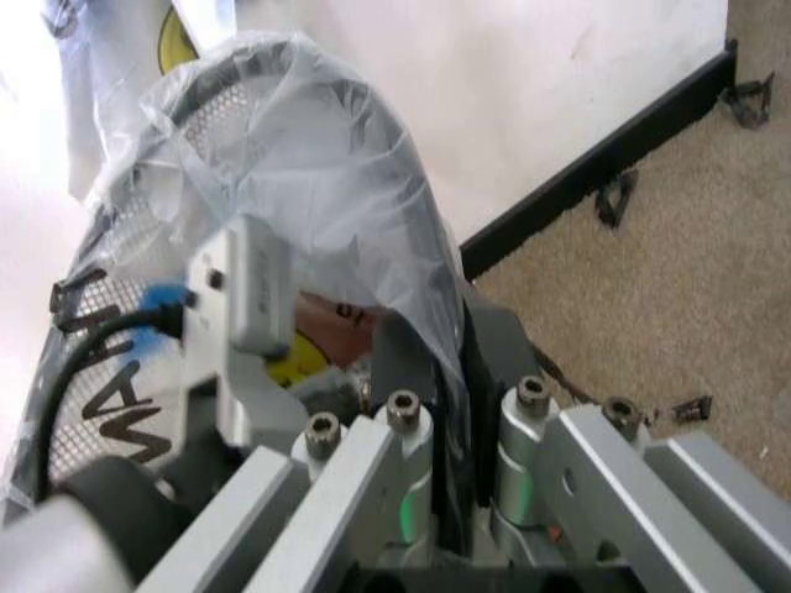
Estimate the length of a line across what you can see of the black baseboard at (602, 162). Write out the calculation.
Real size ≈ 4.7 cm
Edges: (592, 149), (614, 177)
Size in the image = √((614 − 592)² + (177 − 149)²) = 36 px
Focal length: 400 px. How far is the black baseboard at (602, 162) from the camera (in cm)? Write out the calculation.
Distance from the camera = focal length × real size ÷ size in the image = 400 × 4.7 ÷ 36 = 52.2 cm
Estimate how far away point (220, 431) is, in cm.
13.7
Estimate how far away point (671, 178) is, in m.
0.498
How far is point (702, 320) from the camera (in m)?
0.404
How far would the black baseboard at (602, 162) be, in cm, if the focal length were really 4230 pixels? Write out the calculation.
Distance from the camera = focal length × real size ÷ size in the image = 4230 × 4.7 ÷ 36 = 552.2 cm
